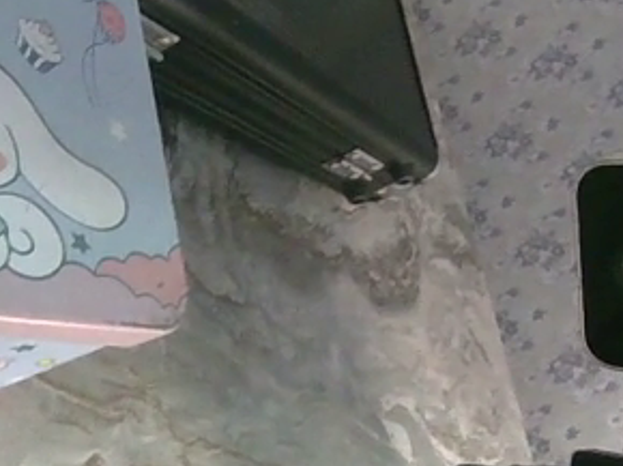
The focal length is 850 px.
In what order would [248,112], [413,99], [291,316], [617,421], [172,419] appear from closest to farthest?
[172,419] < [248,112] < [291,316] < [413,99] < [617,421]

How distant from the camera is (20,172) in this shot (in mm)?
215

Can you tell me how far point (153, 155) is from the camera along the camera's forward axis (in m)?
0.259

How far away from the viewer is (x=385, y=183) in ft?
1.659

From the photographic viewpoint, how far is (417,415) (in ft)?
1.687

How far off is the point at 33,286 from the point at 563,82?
0.693 metres

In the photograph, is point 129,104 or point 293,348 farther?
point 293,348

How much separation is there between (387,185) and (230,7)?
0.184 metres

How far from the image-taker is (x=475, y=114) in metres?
0.848

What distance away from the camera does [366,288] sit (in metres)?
0.519

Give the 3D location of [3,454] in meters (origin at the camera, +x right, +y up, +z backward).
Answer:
(-0.095, -0.069, -0.269)

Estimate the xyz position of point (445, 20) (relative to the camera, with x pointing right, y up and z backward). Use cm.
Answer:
(14.1, 22.0, -88.6)

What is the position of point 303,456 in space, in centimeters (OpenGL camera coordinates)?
(-0.3, -10.7, -39.9)

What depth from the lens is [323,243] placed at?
49.2cm

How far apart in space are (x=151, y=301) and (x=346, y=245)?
288mm

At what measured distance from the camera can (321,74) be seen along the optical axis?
1.342 feet

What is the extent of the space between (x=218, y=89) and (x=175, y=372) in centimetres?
12.6

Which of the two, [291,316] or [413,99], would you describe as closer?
[291,316]

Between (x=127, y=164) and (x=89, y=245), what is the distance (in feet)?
0.109

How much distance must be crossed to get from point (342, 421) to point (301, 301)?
67 millimetres

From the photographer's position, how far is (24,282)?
0.203 m

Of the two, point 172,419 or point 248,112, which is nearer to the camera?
point 172,419

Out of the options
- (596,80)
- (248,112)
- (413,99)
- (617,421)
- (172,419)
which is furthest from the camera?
(596,80)
